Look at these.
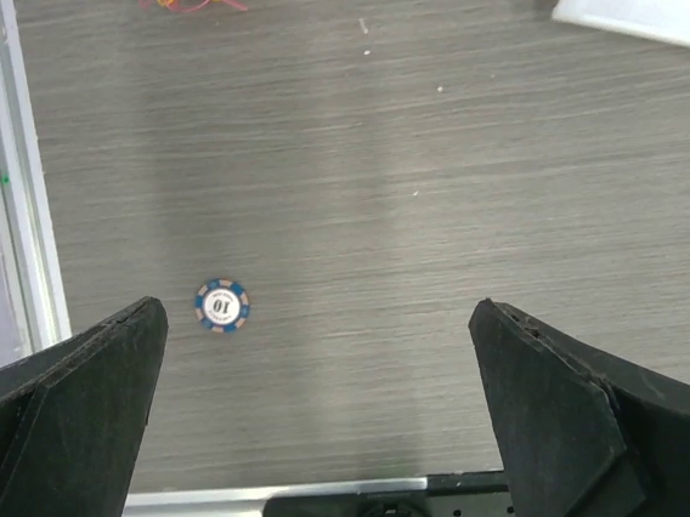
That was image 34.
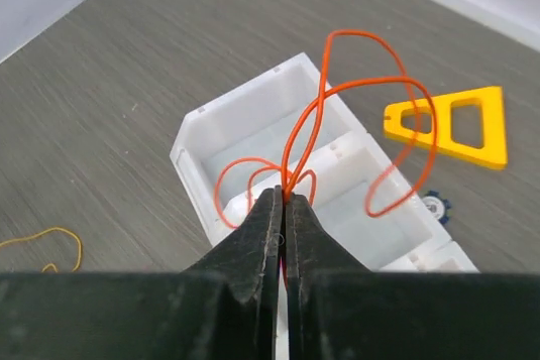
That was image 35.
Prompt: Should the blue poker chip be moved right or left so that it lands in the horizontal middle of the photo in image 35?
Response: left

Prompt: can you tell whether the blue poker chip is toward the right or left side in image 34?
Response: left

